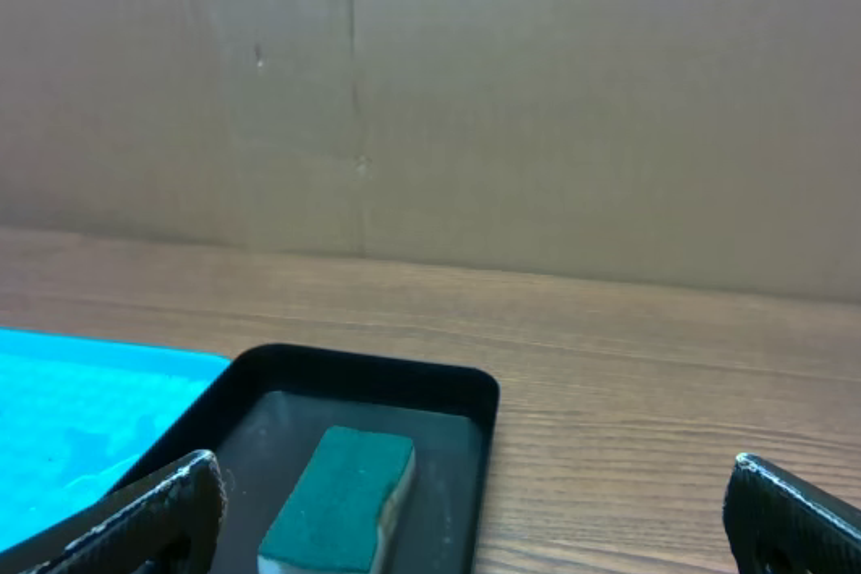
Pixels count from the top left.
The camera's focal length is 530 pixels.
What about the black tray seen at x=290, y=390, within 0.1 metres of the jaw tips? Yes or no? no
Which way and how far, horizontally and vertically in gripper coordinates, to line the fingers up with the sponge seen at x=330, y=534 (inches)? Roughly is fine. The alignment correction needed for the sponge seen at x=330, y=534 in the tool frame is 3 inches to the left and 6 inches down.
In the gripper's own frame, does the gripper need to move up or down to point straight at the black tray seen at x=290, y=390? For pointing at the black tray seen at x=290, y=390, the required vertical shift in gripper coordinates is down.
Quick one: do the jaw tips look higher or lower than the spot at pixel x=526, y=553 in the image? The jaw tips are higher in the image.
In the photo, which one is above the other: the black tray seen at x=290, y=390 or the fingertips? The black tray seen at x=290, y=390 appears above the fingertips in the photo.
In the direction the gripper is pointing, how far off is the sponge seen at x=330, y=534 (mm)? I'd say 111 millimetres.
